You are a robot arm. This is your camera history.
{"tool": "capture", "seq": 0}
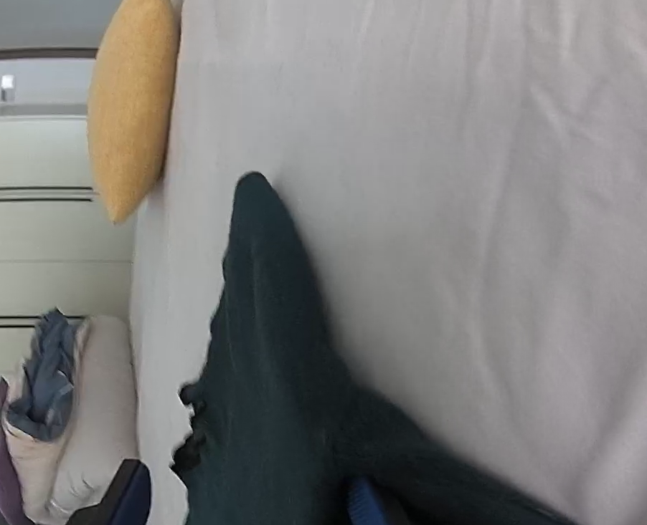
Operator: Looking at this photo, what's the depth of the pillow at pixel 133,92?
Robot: ~562 mm
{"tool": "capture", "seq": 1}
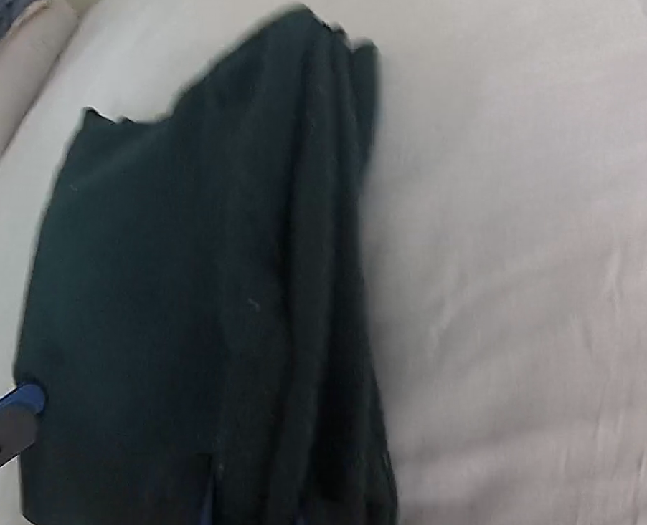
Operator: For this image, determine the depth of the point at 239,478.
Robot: ~92 mm
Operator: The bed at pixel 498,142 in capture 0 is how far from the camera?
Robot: ~92 mm
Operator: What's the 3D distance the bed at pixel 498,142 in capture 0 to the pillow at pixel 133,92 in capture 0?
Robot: ~603 mm
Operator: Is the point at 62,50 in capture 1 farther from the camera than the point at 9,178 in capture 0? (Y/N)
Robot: N
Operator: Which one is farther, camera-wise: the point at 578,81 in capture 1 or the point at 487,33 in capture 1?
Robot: the point at 487,33 in capture 1
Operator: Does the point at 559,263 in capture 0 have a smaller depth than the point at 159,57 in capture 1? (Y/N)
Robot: Y
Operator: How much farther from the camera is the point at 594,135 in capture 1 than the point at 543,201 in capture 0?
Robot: 62 mm
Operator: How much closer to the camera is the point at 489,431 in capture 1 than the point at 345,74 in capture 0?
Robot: 29 mm
